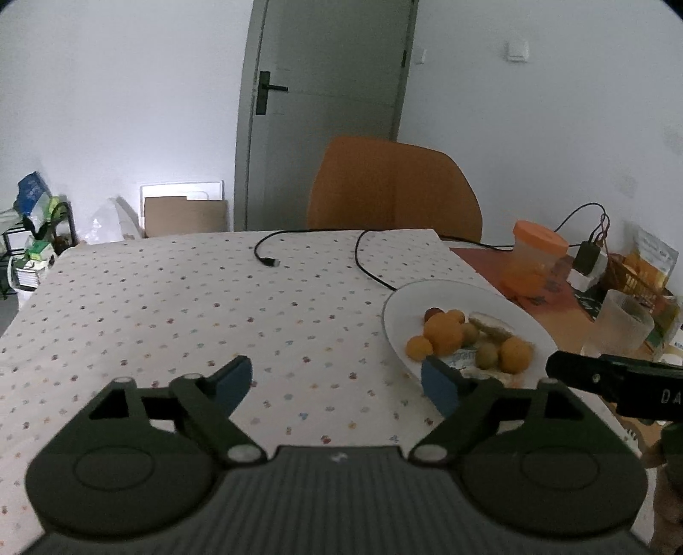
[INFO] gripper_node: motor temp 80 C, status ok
Q1. Who is nearer to the camera, the spot at pixel (515,447) or the table at (179,308)? Tell me briefly.
A1. That's the spot at pixel (515,447).

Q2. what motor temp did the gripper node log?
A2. 80 C

Q3. Give me the depth of the white plate at (469,297). Tell me briefly.
A3. 36.8 centimetres or so.

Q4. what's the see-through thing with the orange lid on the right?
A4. It's a clear plastic container with an orange lid.

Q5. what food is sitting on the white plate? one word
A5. Fruit

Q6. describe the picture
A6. A black two-fingered gripper faces a table with a spotted cloth and a plate of fruit, with a chair and a closed grey door behind it.

